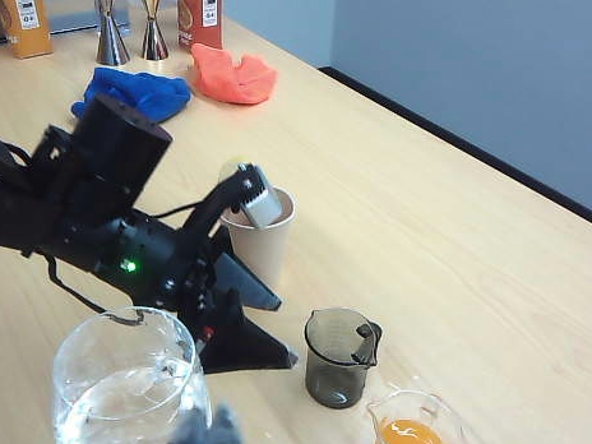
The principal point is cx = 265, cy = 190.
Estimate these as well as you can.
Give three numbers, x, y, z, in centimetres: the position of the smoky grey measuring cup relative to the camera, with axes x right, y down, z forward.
[6.3, 12.2, 47.9]
